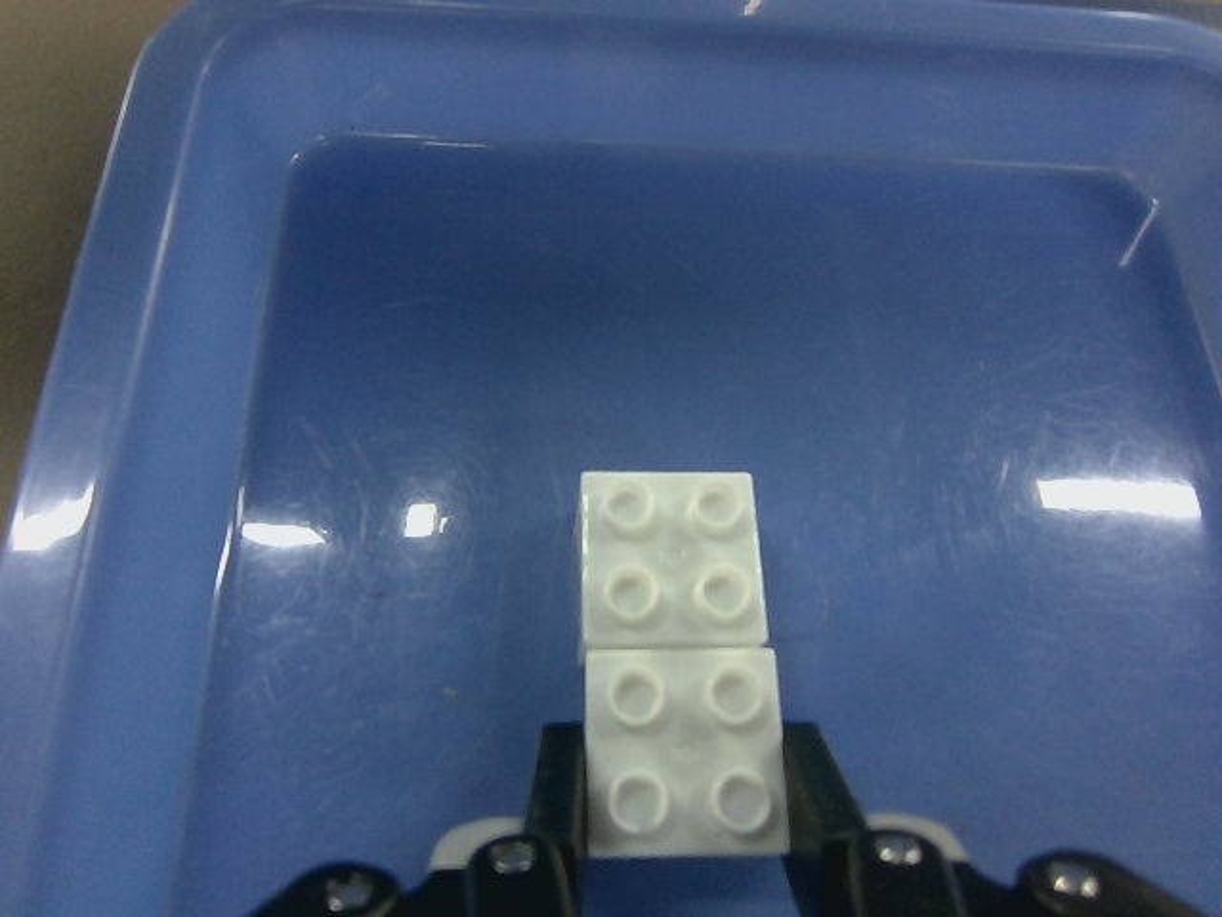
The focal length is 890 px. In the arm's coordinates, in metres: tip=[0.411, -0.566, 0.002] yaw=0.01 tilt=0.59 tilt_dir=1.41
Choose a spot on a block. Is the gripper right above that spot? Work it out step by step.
Block: pixel (684, 778)
Spot straight below the gripper: (680, 778)
Gap right in the picture ~ -0.002 m
Gap up in the picture ~ -0.003 m
Picture right, in the arm's axes = (cos(yaw), sin(yaw)) = (cos(0.01), sin(0.01)) = (1.000, 0.010)
Picture up, in the arm's axes = (-sin(yaw), cos(yaw)) = (-0.010, 1.000)
Move = gap right * picture right + gap up * picture up = -0.002 * (1.000, 0.010) + (-0.003) * (-0.010, 1.000) = (-0.002, -0.003) m
New position = tip + move = (0.411, -0.566) + (-0.002, -0.003) = (0.409, -0.569) m
Length of the move = sqrt((-0.002)**2 + (-0.003)**2) = 0.004 m
Lined up (within 0.02 m)? 0.004 < 0.02, so yes
